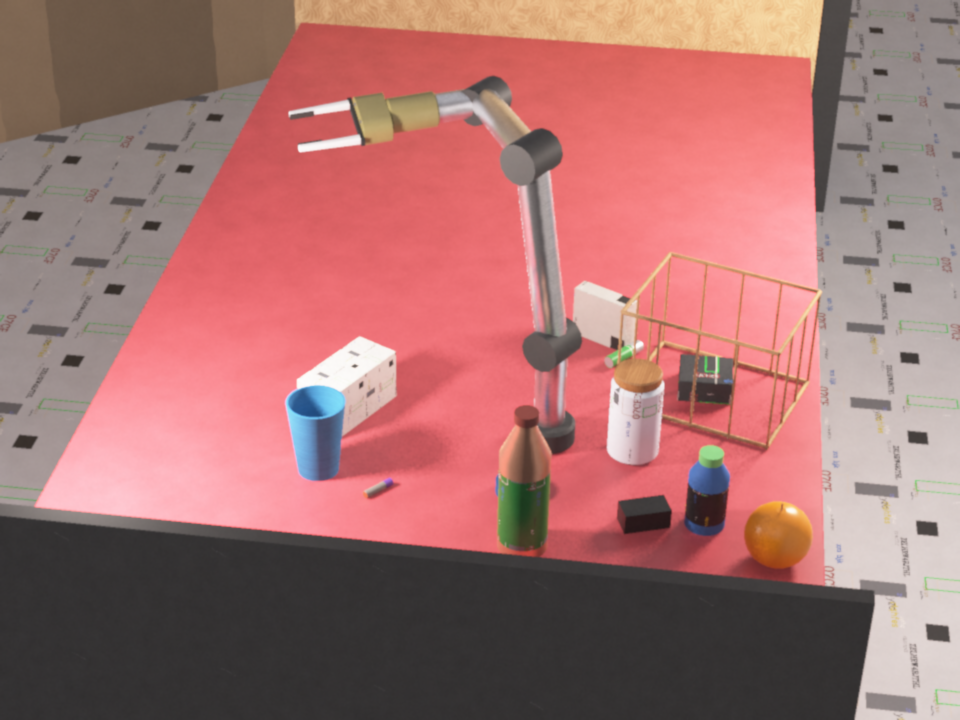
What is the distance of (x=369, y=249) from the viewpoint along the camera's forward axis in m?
2.909

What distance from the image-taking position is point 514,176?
2272 millimetres

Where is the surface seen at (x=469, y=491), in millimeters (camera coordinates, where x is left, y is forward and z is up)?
(14, 2393, -171)

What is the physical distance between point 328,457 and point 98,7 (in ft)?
8.358

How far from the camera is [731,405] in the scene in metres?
2.468

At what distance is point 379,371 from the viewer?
251.2 cm

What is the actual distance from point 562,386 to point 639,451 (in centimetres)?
13.3

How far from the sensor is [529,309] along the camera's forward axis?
9.079ft

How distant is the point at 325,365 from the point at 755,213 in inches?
34.79

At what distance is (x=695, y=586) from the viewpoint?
71.86 inches

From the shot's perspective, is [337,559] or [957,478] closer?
[337,559]

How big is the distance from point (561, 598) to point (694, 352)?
0.880 metres

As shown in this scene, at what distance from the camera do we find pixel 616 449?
2.436 m

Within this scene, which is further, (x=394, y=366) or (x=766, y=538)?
(x=394, y=366)

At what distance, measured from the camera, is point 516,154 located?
88.73 inches

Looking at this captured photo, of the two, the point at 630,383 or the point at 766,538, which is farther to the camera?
the point at 630,383

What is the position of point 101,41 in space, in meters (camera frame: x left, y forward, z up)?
(0.958, 4.648, 0.806)
